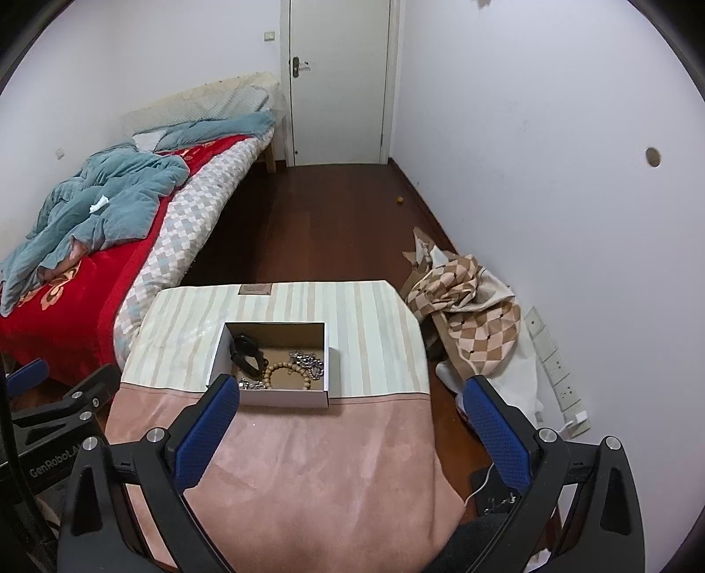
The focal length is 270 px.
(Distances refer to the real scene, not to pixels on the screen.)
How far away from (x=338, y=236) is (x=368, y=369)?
1114 mm

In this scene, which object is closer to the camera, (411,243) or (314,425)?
(314,425)

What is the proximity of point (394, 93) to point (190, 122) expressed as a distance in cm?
169.0

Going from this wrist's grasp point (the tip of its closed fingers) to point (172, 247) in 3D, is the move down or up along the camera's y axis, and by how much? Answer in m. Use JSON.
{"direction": "up", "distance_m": 0.184}

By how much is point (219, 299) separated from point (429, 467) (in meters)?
0.512

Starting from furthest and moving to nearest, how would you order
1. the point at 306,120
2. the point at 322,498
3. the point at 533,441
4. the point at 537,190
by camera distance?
1. the point at 306,120
2. the point at 537,190
3. the point at 322,498
4. the point at 533,441

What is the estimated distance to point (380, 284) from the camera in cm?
57.9

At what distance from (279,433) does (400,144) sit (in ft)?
7.117

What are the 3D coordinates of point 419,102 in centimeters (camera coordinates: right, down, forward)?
(45.0, -128.8, 139.7)

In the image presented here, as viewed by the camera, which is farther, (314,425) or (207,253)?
(207,253)

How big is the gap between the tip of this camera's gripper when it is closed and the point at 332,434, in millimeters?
290

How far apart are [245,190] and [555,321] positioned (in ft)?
6.850

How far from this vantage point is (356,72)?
1.610 metres

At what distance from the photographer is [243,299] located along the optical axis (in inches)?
21.24

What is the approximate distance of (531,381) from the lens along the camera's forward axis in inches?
26.10

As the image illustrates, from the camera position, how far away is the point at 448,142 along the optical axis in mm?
1177

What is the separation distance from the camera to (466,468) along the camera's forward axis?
0.680 meters

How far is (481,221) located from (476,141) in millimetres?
354

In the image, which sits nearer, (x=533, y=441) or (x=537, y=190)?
(x=533, y=441)

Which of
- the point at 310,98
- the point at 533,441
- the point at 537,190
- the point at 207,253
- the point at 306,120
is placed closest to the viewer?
the point at 533,441

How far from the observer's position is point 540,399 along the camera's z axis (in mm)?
660

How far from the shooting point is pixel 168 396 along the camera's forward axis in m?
0.379

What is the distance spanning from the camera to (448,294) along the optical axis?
82.3 centimetres

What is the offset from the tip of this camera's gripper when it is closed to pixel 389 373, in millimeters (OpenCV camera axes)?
(63, 87, 309)

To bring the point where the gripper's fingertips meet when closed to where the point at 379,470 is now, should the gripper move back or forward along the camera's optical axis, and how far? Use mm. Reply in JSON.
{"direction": "forward", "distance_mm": 202}

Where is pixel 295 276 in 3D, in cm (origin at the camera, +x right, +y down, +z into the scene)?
(-25.4, -10.8, 123.4)

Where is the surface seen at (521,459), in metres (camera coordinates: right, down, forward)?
(0.052, 0.049, 0.060)
